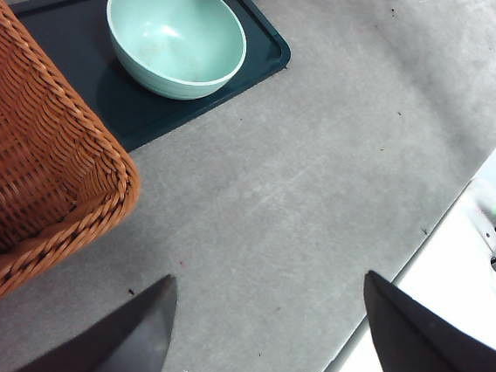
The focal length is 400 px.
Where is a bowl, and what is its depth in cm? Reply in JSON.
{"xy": [176, 36], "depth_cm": 40.4}
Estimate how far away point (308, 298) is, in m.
0.36
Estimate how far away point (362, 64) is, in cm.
52.8
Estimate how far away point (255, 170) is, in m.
0.39
